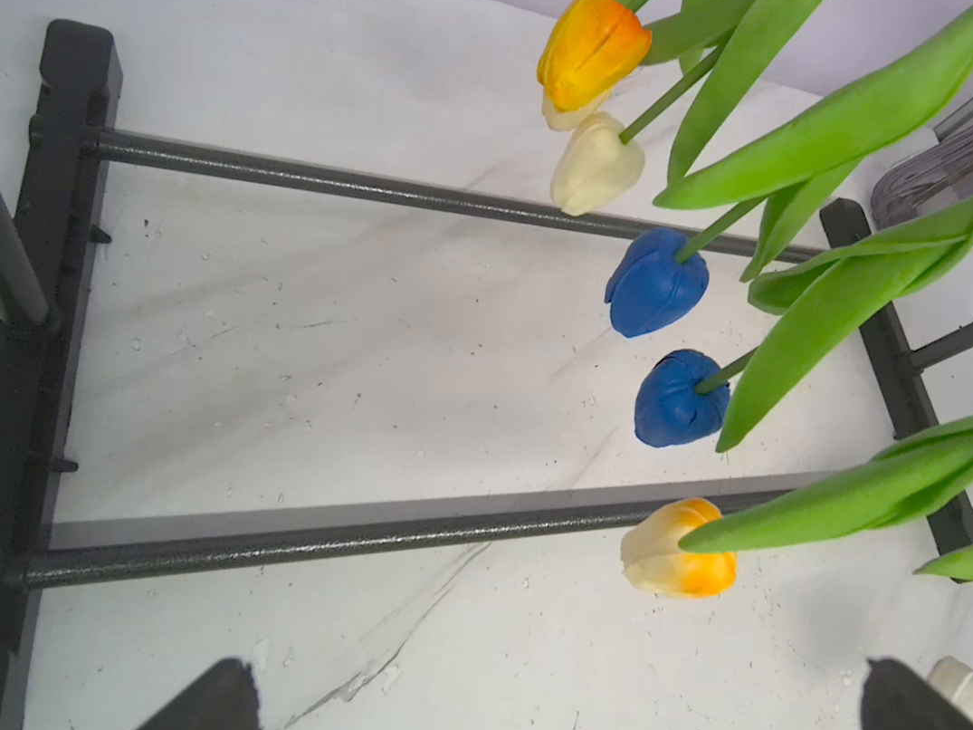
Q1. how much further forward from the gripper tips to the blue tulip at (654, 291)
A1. around 16.5 cm

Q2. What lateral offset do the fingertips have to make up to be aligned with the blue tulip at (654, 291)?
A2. 3.6 cm to the right

